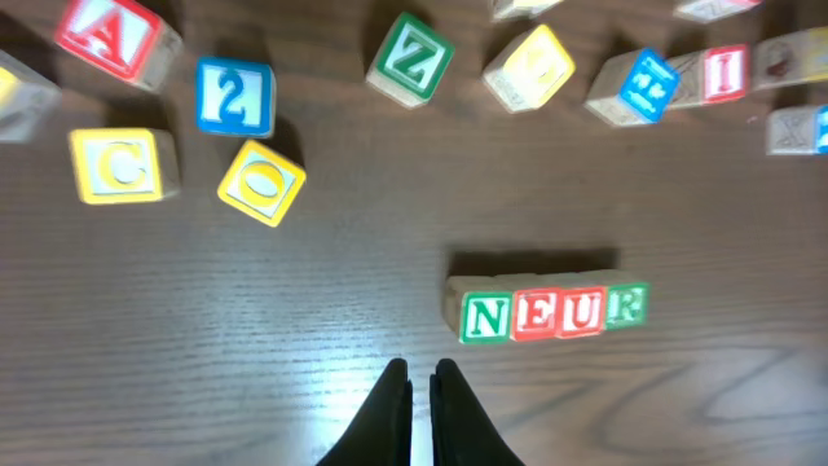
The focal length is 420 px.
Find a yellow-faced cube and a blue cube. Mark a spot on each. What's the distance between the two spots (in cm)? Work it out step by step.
Yellow-faced cube: pixel (263, 181), depth ≈ 18.8 cm
Blue cube: pixel (234, 83), depth ≈ 17.7 cm
Offset across the image ≈ 4.1 cm
Depth offset = 18.8 - 17.7 = 1.1 cm
Distance = sqrt(offset across the image^2 + depth offset^2) = sqrt(4.1^2 + 1.1^2) = 4.2 cm
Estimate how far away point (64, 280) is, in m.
0.20
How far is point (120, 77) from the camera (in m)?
0.17
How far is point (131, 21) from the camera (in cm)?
16.4
